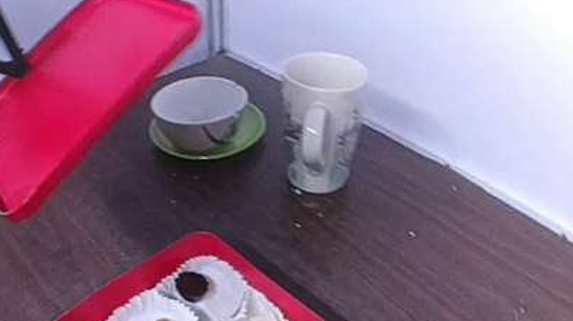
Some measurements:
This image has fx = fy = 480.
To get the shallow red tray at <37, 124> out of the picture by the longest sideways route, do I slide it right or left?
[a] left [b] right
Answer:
[b] right
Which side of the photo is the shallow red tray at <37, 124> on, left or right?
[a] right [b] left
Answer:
[b] left
